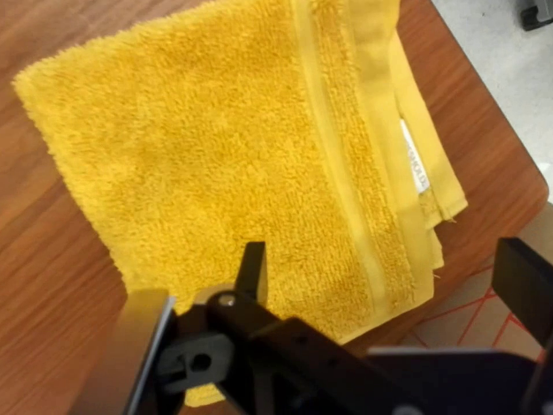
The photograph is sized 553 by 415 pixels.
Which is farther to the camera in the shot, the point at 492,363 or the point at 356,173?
the point at 356,173

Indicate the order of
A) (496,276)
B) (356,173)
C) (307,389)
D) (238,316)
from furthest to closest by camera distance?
(356,173) → (496,276) → (238,316) → (307,389)

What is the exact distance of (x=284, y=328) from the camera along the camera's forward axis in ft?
0.310

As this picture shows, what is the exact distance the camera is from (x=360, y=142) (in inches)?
8.97

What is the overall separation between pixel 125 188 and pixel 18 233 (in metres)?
0.064

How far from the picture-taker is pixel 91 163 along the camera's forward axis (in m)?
0.207

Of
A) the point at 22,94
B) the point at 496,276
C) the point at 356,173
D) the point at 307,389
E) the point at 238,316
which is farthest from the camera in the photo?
the point at 356,173

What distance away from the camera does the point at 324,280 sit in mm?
234

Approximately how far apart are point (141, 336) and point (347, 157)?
6.16 inches

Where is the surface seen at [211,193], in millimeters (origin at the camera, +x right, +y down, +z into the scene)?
(-33, -7, 218)

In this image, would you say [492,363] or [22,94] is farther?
[22,94]

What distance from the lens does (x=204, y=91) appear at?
8.14 inches

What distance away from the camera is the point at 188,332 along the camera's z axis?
0.112 m

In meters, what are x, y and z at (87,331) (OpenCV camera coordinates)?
(-0.103, 0.068, 0.241)

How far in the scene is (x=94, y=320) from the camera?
24.1 centimetres

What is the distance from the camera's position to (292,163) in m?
0.224

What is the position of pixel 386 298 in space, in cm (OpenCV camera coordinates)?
(6.5, 5.3, 24.4)

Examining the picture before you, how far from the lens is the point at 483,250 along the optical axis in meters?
0.272

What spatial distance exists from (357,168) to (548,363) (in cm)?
16.3

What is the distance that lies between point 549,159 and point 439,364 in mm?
1289

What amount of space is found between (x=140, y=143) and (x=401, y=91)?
0.460 feet

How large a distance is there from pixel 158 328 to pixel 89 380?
0.062ft
